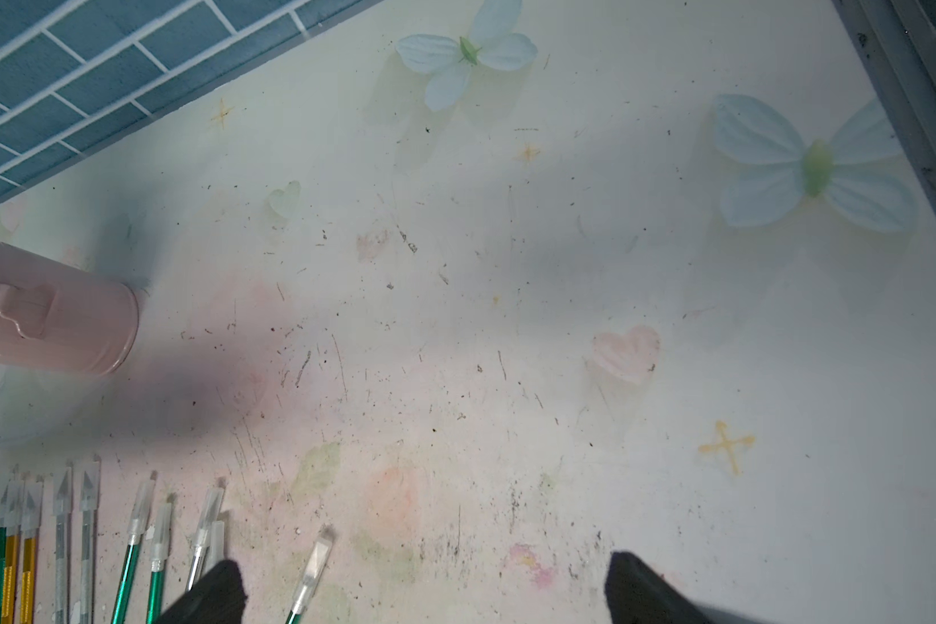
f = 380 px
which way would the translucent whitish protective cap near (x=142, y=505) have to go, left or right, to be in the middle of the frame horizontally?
right
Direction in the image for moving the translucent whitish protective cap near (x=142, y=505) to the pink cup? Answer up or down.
up
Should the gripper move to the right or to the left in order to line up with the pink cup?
left
